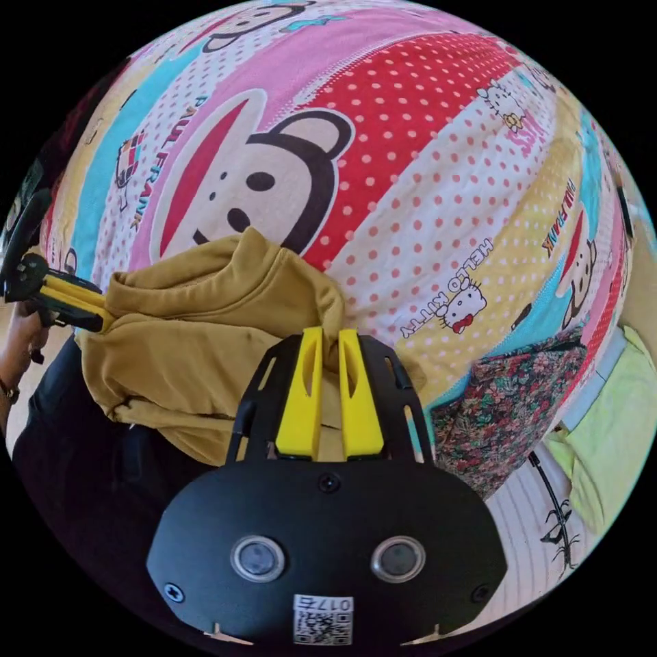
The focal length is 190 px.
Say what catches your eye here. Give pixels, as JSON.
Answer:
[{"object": "floral cloth", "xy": [506, 404]}, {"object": "pale green pillow", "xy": [616, 424]}, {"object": "bedspread", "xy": [424, 136]}, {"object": "yellow long sleeve", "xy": [204, 322]}]

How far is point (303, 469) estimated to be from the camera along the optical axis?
1.85 inches
